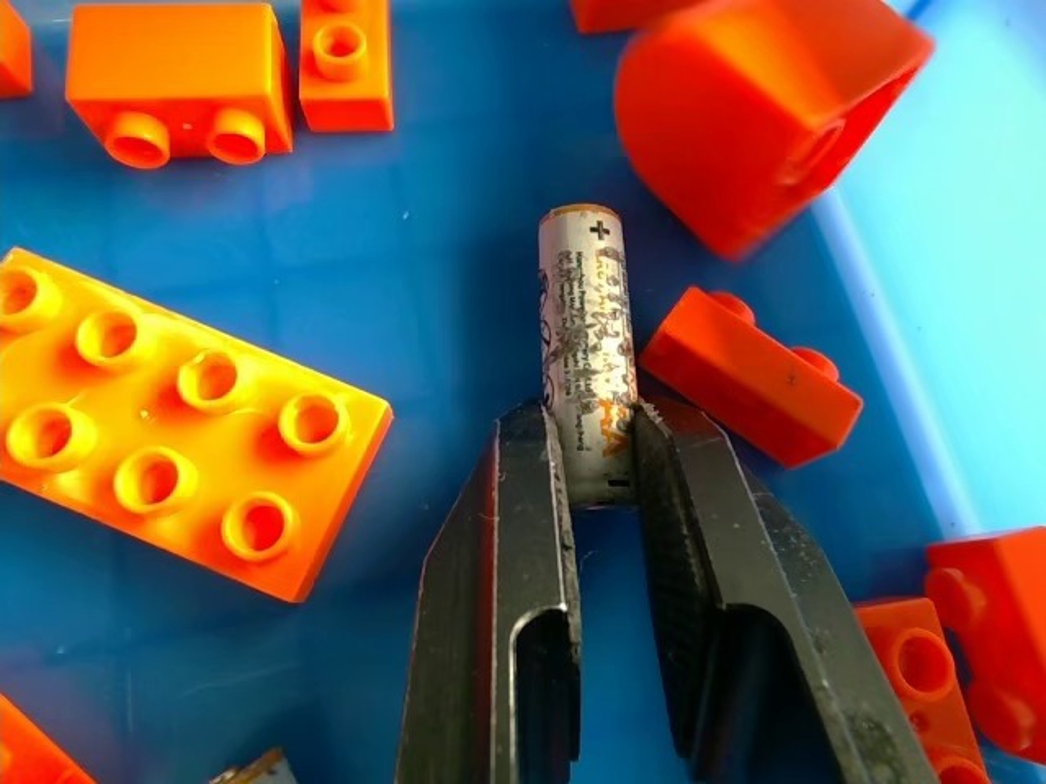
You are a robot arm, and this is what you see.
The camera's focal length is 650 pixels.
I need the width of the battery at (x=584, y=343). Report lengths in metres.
0.013 metres.
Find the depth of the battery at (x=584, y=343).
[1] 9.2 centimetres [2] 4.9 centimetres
1
